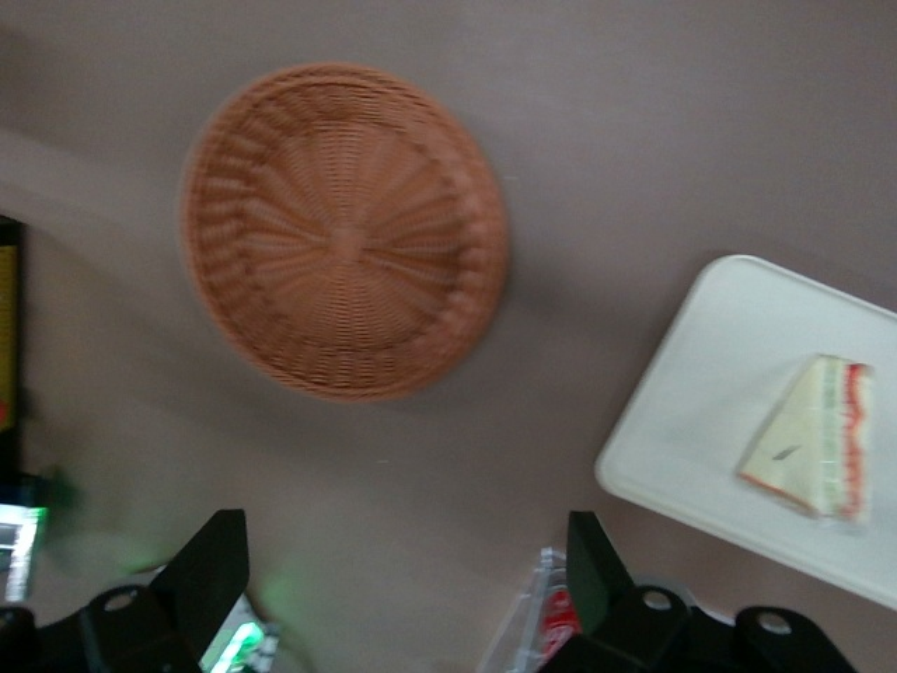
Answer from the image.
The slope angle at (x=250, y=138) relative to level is 52°.
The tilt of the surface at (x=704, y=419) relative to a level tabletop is 1°.
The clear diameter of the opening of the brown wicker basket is 27.5 cm.
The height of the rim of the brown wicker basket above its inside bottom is 4.3 cm.
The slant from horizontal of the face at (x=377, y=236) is 2°.
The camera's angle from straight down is 20°.
